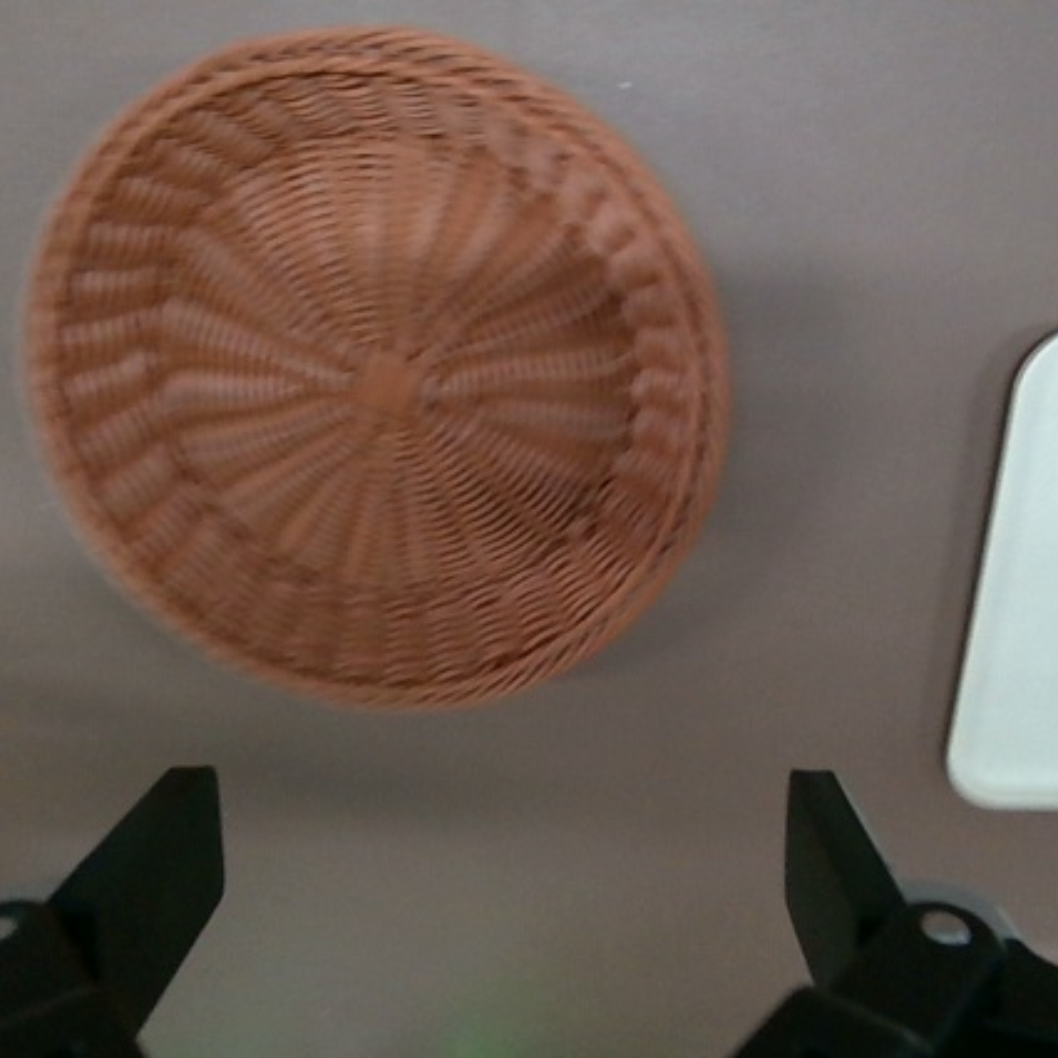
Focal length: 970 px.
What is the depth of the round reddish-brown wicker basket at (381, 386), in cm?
39.9
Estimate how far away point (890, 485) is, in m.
0.471
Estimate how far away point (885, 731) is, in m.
0.520
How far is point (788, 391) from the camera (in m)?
0.455
